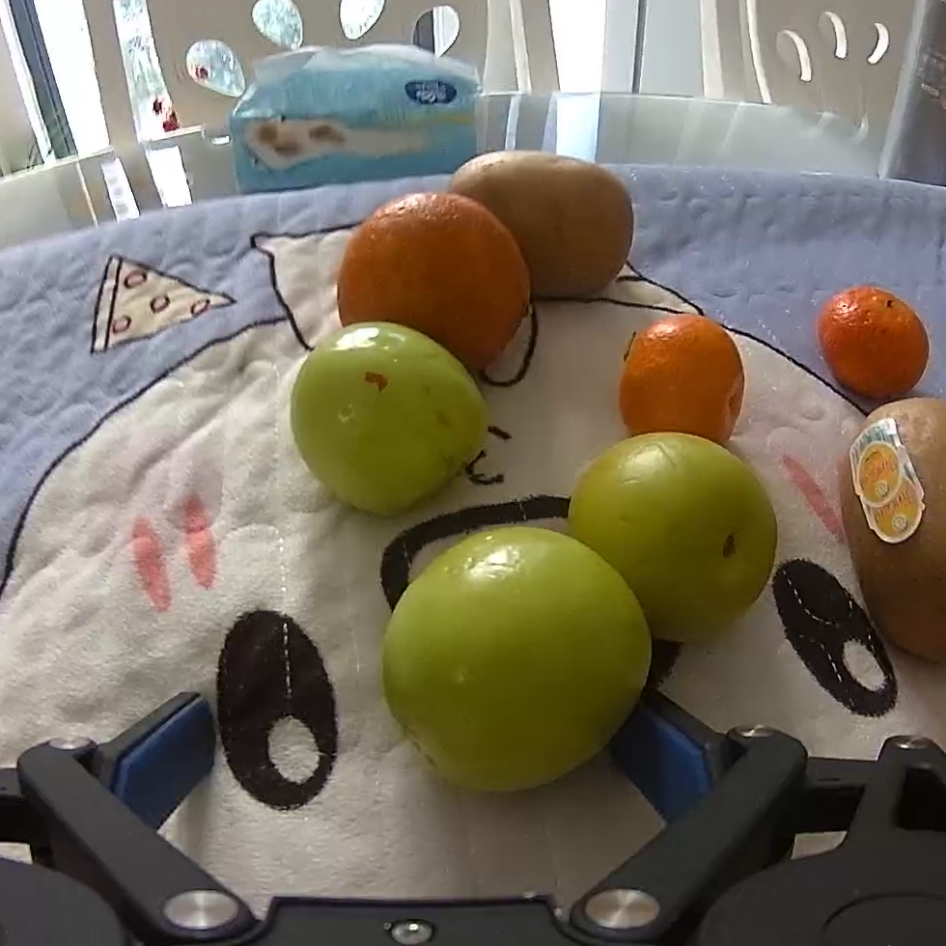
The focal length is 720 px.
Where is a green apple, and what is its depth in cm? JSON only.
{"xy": [516, 652], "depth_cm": 11.9}
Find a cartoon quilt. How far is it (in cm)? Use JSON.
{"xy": [8, 503], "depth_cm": 19.2}
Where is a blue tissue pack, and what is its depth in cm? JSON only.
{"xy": [377, 111], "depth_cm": 32.1}
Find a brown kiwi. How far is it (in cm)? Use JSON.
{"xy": [940, 591], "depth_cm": 13.0}
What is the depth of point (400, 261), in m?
0.185
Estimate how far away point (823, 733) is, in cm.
13.8
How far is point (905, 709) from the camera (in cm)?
13.8
